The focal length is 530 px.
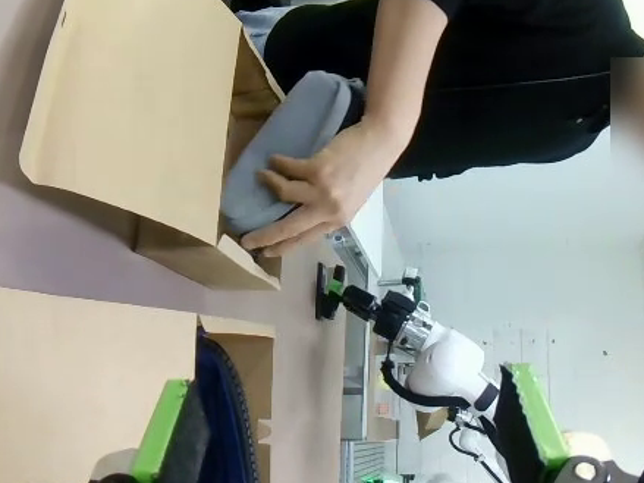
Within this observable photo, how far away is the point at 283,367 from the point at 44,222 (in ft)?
1.860

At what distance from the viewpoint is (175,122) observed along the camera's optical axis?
426 millimetres

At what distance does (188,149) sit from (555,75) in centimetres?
54.9

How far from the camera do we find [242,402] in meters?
0.460

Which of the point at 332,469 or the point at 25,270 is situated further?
the point at 332,469

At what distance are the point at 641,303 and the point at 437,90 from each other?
3.306 metres

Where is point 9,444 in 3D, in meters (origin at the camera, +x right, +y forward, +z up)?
(-0.180, 0.253, -0.116)

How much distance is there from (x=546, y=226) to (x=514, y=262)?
1.137 ft

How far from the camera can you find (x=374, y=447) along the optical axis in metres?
2.476

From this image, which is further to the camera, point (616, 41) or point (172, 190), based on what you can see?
point (616, 41)

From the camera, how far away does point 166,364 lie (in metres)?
0.386

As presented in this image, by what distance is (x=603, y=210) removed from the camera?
10.634 ft

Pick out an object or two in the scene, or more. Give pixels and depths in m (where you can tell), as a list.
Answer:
- navy pouch (228,455): 0.434 m
- grey zip pouch (286,151)

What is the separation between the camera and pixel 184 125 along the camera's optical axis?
1.424 feet

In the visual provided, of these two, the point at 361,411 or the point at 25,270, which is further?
the point at 361,411

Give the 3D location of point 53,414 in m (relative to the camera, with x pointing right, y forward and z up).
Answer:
(-0.166, 0.287, -0.106)

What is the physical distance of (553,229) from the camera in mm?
3484

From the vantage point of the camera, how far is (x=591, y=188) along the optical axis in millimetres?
3074
